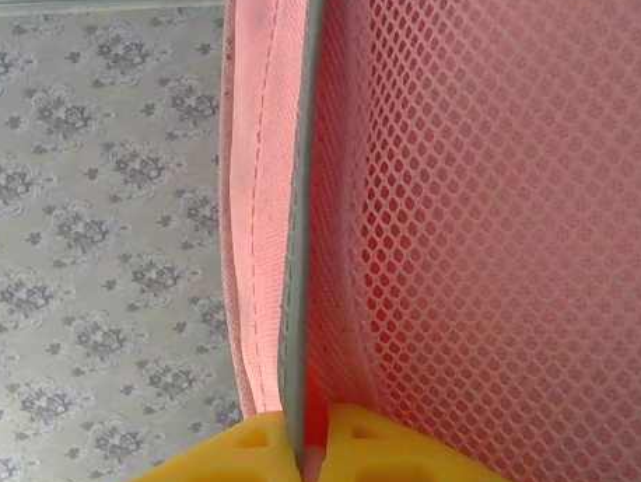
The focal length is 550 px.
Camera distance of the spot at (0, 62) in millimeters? 509 mm
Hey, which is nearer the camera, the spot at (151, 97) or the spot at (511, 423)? the spot at (511, 423)
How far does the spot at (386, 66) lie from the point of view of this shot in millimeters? 94 mm
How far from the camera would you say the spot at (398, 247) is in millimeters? 94 mm
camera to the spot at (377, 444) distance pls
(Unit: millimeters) 78 mm
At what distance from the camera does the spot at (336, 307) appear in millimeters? 97 mm
